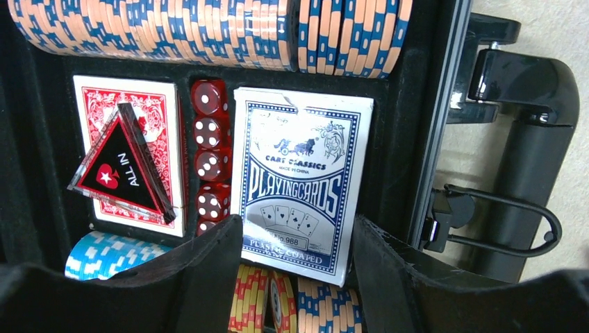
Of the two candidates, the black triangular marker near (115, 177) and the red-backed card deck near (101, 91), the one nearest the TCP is the black triangular marker.
